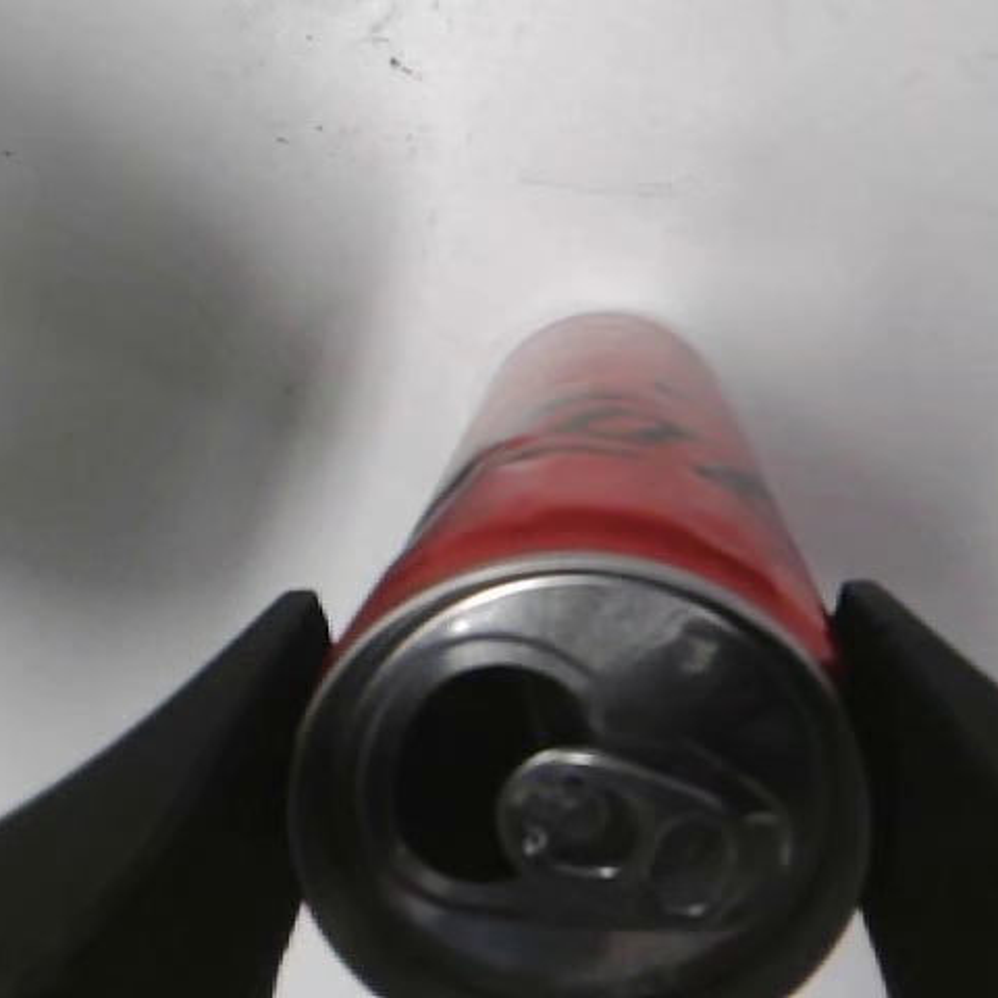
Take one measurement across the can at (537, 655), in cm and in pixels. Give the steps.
True span ≈ 4.5 cm
Edge pixels: (333, 655), (832, 655)
Span in the image = 832 − 333 = 499 px
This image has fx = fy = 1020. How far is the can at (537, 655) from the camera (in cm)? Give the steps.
Distance from the camera = focal length × true span ÷ span in the image = 1020 × 4.5 ÷ 499 = 9.2 cm
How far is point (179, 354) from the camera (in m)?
0.228
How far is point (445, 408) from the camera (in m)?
0.230
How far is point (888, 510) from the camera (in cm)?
23.3
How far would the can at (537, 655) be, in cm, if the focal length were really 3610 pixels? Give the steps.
Distance from the camera = focal length × true span ÷ span in the image = 3610 × 4.5 ÷ 499 = 32.6 cm
